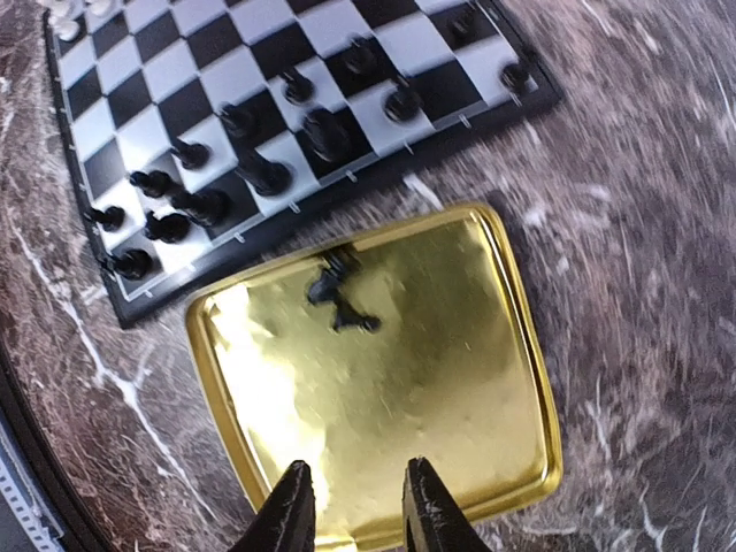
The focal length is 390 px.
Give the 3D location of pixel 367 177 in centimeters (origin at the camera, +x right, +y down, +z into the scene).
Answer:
(0.5, -4.8, 18.6)

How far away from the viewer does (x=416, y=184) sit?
0.201 m

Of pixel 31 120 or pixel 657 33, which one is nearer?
pixel 657 33

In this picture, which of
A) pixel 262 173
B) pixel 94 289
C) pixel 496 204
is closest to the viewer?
pixel 262 173

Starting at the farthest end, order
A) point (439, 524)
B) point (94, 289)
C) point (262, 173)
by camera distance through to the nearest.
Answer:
point (94, 289)
point (262, 173)
point (439, 524)

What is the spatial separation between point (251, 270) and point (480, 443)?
0.155 metres

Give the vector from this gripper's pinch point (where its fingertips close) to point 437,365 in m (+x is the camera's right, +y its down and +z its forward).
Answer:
(0.041, -0.006, 0.106)

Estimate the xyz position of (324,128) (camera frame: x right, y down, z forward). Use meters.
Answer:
(-0.016, -0.072, 0.181)

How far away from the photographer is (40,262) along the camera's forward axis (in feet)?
0.727

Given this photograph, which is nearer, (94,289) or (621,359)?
(621,359)

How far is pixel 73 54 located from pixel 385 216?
252mm

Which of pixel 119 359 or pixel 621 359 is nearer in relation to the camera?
pixel 621 359

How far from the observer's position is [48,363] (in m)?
0.223

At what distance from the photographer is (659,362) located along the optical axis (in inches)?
7.52

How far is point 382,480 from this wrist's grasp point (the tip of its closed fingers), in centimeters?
12.7

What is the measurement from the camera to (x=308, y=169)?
18.8cm

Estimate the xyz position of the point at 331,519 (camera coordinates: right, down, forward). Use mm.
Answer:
(-16, 145, 207)

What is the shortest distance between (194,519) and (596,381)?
10.64 inches

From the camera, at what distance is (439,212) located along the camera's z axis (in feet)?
0.624

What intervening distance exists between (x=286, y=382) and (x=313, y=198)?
98 millimetres

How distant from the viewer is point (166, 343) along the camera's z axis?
0.214 metres

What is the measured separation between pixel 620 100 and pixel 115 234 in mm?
313

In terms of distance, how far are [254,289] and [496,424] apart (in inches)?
5.96

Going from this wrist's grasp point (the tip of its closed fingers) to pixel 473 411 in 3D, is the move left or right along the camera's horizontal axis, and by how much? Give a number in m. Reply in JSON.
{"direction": "right", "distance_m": 0.062}

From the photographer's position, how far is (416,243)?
0.655 ft

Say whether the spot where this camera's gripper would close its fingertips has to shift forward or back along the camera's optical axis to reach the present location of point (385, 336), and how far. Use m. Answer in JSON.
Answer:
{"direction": "forward", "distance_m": 0.108}

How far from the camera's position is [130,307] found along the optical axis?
198 millimetres
